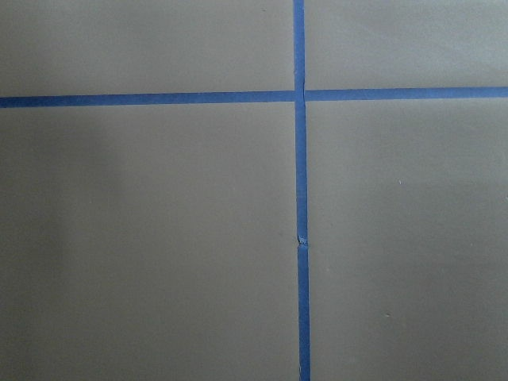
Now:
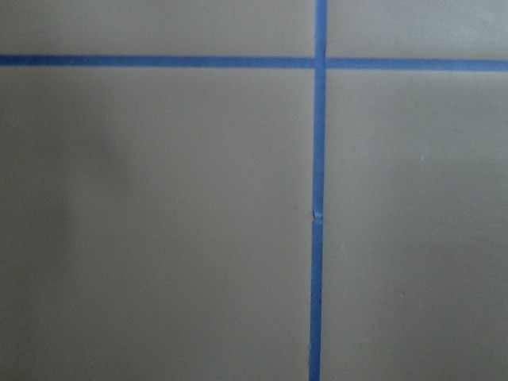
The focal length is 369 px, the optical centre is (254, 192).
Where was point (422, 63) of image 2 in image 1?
[396, 93]
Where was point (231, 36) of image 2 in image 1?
[215, 73]
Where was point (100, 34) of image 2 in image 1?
[91, 75]
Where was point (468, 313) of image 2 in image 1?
[452, 331]
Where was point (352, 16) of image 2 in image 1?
[328, 51]
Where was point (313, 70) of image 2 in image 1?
[293, 102]
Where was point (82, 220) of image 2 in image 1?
[77, 251]
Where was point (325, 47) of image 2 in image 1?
[303, 80]
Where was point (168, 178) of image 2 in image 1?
[159, 208]
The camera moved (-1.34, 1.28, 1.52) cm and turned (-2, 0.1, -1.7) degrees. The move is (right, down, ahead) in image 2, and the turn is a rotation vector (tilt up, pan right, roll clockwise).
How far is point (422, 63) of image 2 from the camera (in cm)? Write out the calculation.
Same point in image 1: (396, 93)
Lens distortion: small
With the camera's turn undone = (396, 93) rotated by (2, -0.1, 1.7) degrees = (400, 83)
Disparity in x = 400 - 422 = -22 px
Pixels from centre = 400 - 254 = 146 px
Depth = (focal length × move right - pixels from centre × move ahead) / disparity = (369 × (-1.34) - 146 × 1.52) / (-22) = (-494.46 - 221.92) / (-22) = -716.38 / (-22) = 32.6 cm
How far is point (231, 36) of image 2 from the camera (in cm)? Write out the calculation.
Same point in image 1: (215, 73)
Lens distortion: small
With the camera's turn undone = (215, 73) rotated by (2, -0.1, 1.7) degrees = (218, 57)
Disparity in y = 57 - 36 = 21 px
Pixels from centre = 57 - 192 = -135 px
Depth = (focal length × move down - pixels from centre × move ahead) / disparity = (369 × 1.28 - (-135) × 1.52) / 21 = (472.32 - (-205.2)) / 21 = 677.52 / 21 = 32.3 cm
